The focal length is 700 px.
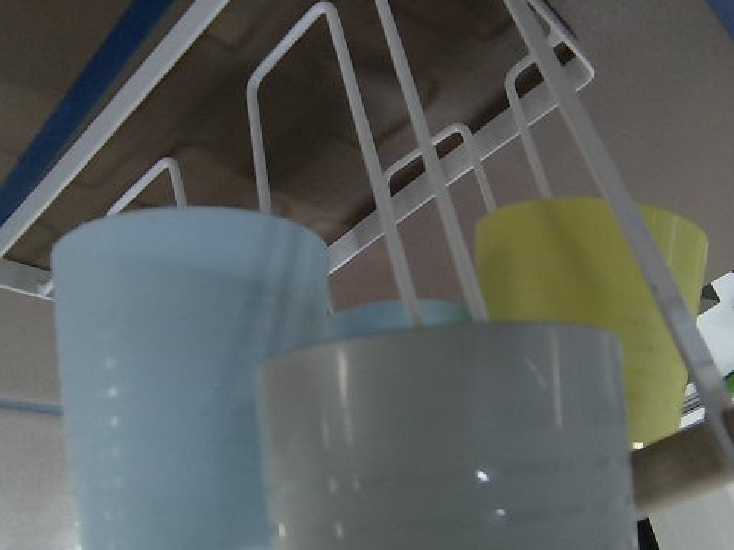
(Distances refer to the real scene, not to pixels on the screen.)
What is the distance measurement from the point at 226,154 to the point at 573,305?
15.5 centimetres

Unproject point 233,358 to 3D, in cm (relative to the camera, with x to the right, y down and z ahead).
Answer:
(-3.1, 2.0, 16.6)

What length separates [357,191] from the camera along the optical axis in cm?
31.4

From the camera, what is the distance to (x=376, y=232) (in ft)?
1.06

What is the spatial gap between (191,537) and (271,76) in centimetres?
16.0

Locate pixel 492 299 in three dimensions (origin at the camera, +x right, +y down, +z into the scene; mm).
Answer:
(37, 7, 205)

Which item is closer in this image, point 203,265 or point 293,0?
point 203,265

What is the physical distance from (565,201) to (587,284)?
2.3 cm

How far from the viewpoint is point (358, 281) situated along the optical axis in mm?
377

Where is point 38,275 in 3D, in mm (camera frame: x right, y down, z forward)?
(-144, 0, 316)

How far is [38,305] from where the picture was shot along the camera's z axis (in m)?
0.34

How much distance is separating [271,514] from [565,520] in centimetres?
5.2

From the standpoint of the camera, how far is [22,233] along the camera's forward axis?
0.29m

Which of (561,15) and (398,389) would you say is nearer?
(398,389)

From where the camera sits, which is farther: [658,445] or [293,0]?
[293,0]

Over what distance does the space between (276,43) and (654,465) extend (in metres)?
0.18

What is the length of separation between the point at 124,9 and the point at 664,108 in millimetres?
229

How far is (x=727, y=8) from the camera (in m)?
0.27

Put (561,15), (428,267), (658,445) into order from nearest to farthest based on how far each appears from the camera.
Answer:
(658,445)
(561,15)
(428,267)

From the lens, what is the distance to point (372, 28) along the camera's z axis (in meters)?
0.24

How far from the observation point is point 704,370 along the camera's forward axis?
0.449ft

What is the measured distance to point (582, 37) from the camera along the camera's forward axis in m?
0.27

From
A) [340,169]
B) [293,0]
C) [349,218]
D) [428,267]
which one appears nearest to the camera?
[293,0]
